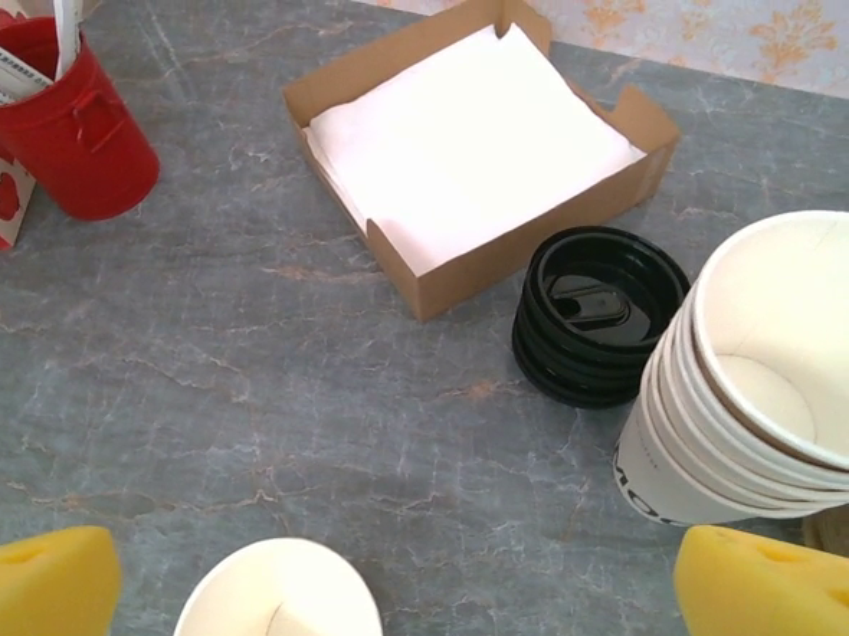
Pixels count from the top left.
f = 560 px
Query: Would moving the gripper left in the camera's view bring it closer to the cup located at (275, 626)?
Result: Yes
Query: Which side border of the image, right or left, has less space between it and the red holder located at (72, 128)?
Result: Left
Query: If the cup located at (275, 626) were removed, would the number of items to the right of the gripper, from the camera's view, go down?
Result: No
